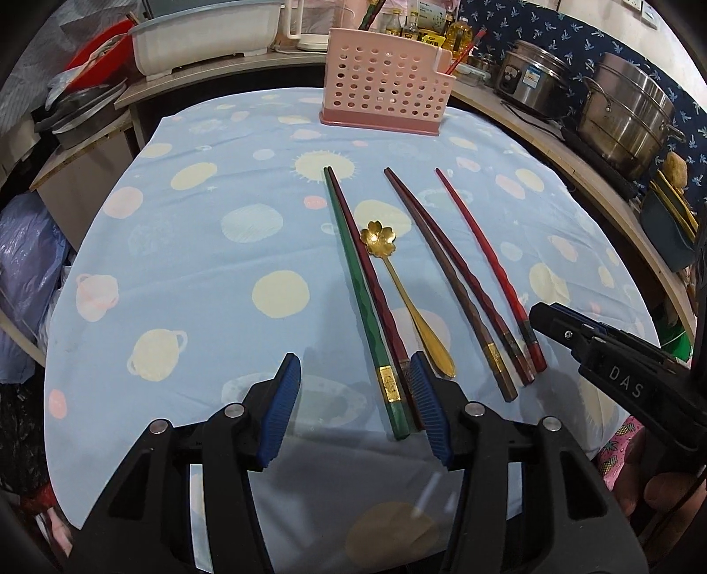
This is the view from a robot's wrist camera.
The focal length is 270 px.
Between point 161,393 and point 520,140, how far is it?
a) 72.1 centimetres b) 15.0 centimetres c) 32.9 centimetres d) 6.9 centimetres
a

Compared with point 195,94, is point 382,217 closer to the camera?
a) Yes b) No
a

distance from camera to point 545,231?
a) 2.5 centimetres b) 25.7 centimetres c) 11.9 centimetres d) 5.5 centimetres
b

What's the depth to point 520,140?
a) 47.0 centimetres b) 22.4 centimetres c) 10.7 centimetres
a

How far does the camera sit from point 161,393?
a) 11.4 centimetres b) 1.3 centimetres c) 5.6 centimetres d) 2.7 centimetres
a

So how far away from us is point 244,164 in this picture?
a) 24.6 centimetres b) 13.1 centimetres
a

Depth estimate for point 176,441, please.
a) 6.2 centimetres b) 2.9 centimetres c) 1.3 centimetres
a

